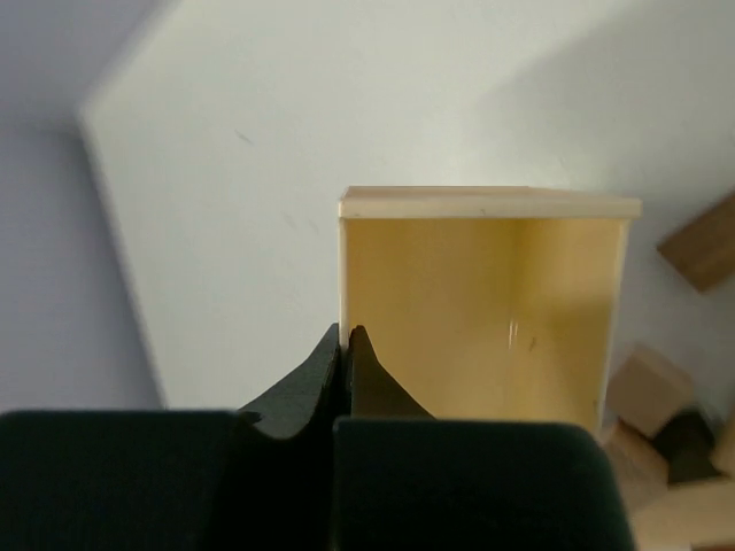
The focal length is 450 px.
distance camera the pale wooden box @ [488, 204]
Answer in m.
It's about 0.113 m away.
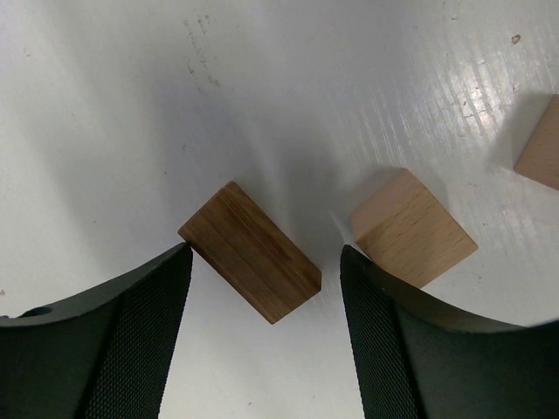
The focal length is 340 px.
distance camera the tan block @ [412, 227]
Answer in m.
It's about 0.116 m away.
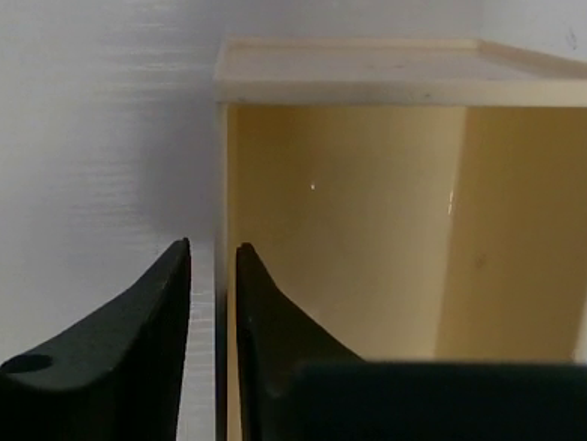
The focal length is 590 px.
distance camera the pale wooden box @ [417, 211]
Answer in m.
It's about 0.182 m away.
